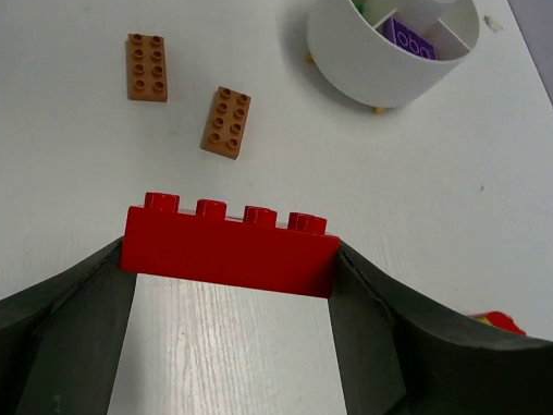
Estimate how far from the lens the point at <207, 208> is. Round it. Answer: 13 centimetres
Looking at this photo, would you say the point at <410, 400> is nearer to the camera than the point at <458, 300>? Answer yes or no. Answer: Yes
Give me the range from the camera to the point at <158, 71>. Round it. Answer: 37 centimetres
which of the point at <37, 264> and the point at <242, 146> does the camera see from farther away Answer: The point at <242, 146>
